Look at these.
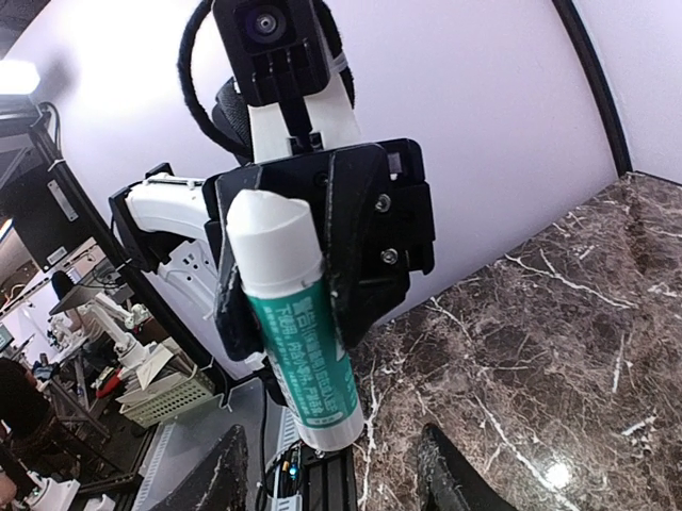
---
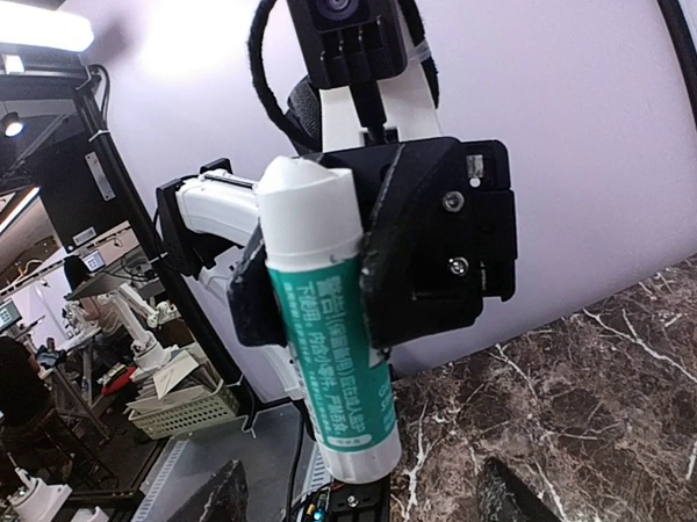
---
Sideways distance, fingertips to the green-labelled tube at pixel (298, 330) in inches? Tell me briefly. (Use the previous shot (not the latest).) 0.3 inches left, roughly.
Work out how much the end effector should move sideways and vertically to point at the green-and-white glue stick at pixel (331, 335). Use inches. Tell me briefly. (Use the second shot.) 0.3 inches left and 1.6 inches up.
